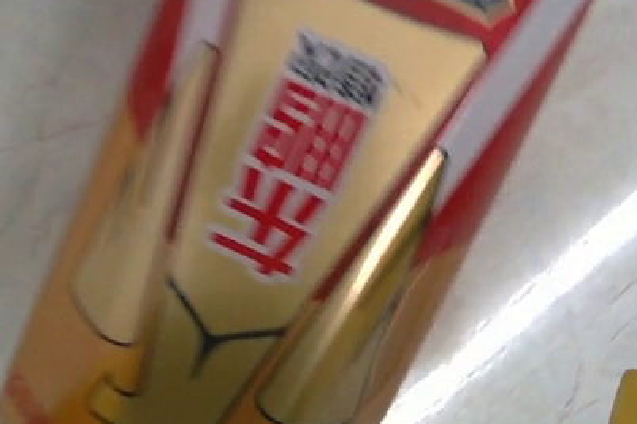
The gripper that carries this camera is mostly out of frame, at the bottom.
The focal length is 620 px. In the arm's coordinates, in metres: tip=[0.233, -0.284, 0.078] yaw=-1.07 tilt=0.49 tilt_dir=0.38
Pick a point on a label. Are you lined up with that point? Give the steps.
Label: at (330, 89)
Where the gripper would land: (300, 404)
Offset right in the image ≈ 0.004 m
Offset up in the image ≈ 0.045 m
Image right, in the arm's axes = (cos(yaw), sin(yaw)) = (cos(-1.07), sin(-1.07)) = (0.480, -0.877)
Image up, in the arm's axes = (-sin(yaw), cos(yaw)) = (0.877, 0.480)
Move = offset right * image right + offset up * image up = 0.004 * (0.480, -0.877) + 0.045 * (0.877, 0.480) = (0.041, 0.018) m
New position = tip + move = (0.233, -0.284) + (0.041, 0.018) = (0.274, -0.266) m
Distance to move = sqrt(0.041^2 + 0.018^2) = 0.045 m
Lined up (within 0.02 m)? 0.045 >= 0.02, so no
